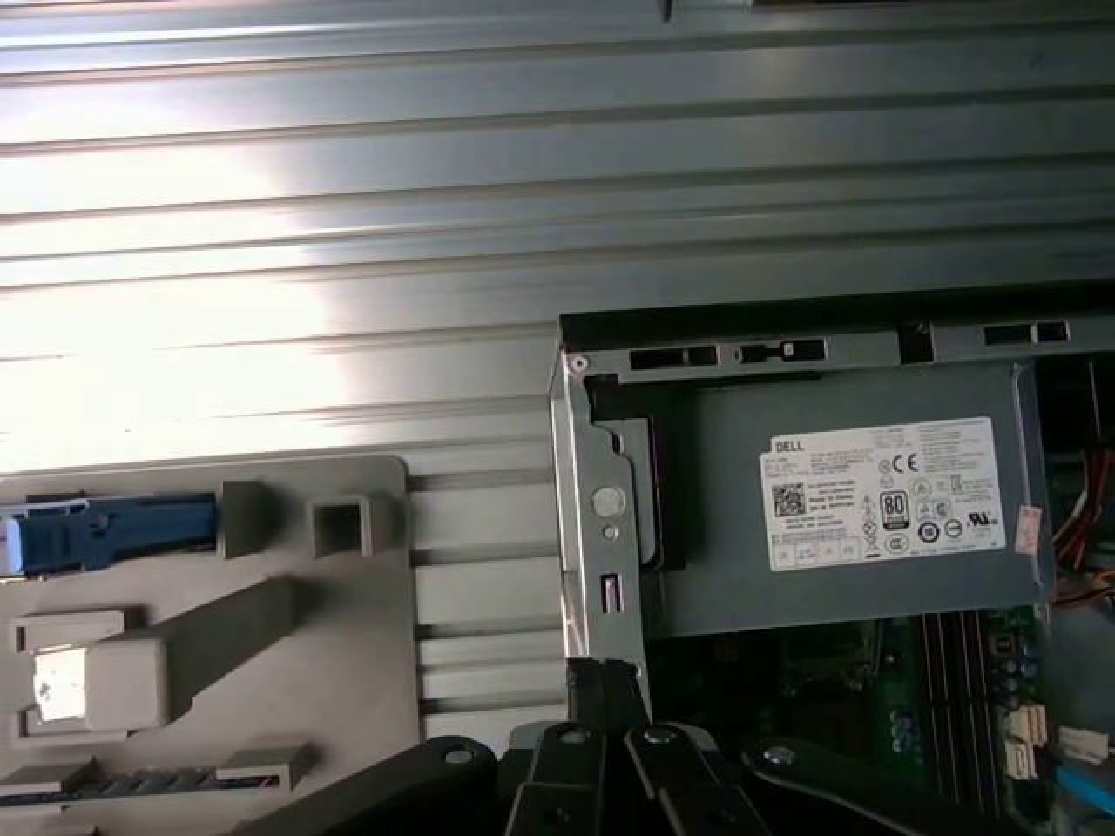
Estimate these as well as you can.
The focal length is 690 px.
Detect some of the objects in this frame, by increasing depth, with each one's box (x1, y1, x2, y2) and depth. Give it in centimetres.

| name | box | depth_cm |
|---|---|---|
| blue plastic tool | [2, 495, 218, 578] | 21.4 |
| gray power supply | [645, 362, 1054, 636] | 21.9 |
| green circuit board | [648, 608, 1054, 836] | 35.4 |

